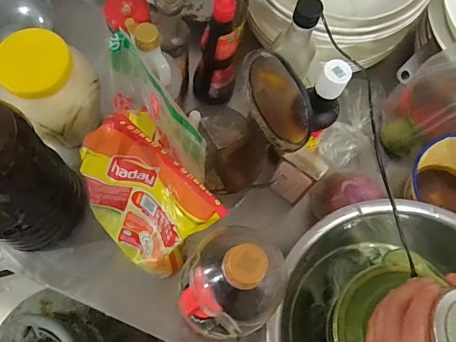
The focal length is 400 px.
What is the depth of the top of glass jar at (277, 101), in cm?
53.6
